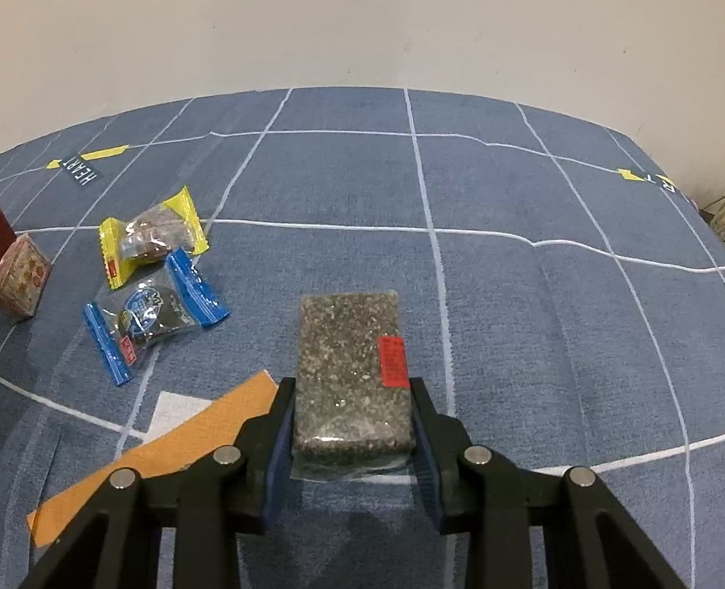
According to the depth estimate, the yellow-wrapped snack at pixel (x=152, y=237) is 160 millimetres from the camera.
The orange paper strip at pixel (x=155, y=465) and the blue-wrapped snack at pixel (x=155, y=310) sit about 63 millimetres from each other.
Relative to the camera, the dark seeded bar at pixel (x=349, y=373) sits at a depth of 105 millimetres.
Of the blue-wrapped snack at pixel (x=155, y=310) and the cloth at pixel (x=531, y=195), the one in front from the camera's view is the blue-wrapped snack.
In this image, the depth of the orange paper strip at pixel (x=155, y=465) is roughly 104 millimetres.
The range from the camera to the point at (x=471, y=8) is 264 millimetres.
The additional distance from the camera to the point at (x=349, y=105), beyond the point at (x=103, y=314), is 172 millimetres.
